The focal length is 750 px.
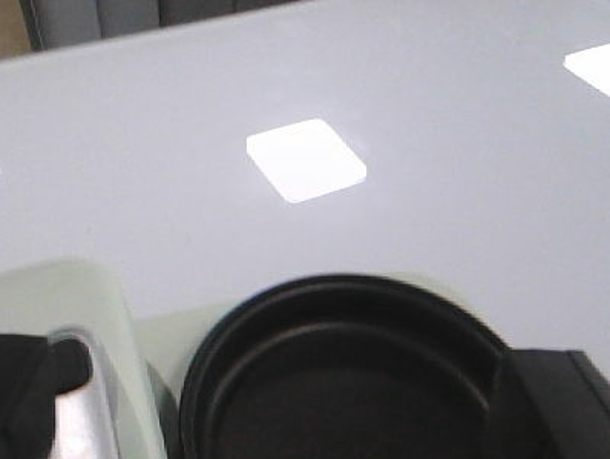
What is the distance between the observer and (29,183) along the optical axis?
0.534 meters

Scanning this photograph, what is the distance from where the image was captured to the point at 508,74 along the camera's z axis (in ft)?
2.381

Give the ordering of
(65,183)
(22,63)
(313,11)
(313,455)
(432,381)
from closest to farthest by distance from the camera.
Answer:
(313,455)
(432,381)
(65,183)
(22,63)
(313,11)

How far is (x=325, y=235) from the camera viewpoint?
530 millimetres

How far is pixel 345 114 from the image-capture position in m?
0.647

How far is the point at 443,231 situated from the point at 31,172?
303 millimetres

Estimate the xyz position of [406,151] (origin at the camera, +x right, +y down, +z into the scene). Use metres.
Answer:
(0.083, -0.064, 0.616)

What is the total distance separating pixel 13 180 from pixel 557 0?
62.8cm

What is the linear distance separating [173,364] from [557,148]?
0.418 meters

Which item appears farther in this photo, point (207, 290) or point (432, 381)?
point (207, 290)

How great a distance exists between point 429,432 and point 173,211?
0.258 meters

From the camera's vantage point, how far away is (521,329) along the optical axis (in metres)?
0.485

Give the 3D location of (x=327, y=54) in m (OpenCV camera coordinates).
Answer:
(0.021, -0.167, 0.716)

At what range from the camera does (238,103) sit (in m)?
0.640

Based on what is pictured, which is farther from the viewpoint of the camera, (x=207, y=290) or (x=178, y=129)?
(x=178, y=129)

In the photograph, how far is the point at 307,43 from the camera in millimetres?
726

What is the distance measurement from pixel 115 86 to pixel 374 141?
0.224 meters

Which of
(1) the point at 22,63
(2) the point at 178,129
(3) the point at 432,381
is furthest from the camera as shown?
(1) the point at 22,63

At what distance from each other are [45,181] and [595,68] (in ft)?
1.751

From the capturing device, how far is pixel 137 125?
0.599 metres

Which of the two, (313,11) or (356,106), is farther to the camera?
(313,11)

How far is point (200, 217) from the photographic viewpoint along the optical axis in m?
0.528

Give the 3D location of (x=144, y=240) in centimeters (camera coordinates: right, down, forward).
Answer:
(-10.8, 0.7, 50.5)
